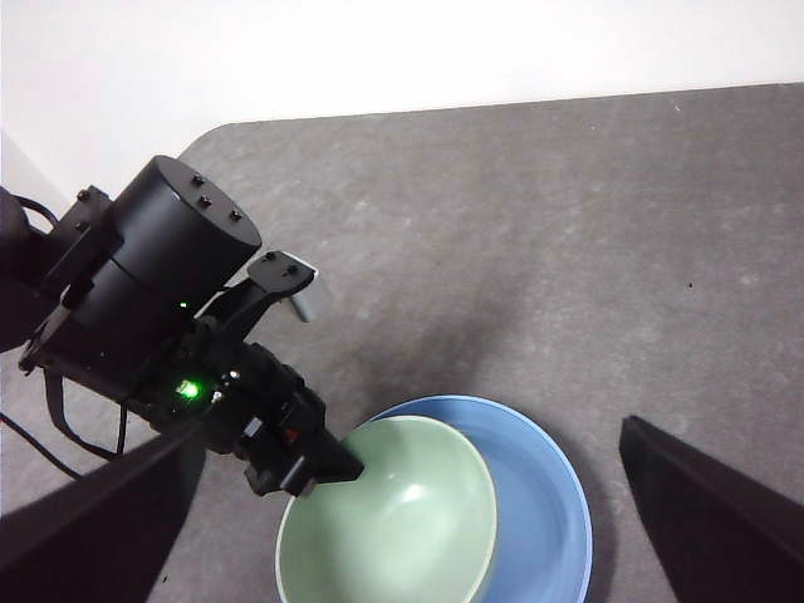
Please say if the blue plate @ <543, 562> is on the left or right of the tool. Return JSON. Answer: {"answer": "right"}
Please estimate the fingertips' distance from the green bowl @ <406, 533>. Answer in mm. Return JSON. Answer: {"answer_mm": 278}
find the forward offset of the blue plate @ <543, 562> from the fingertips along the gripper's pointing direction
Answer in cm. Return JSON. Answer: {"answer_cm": 15.9}
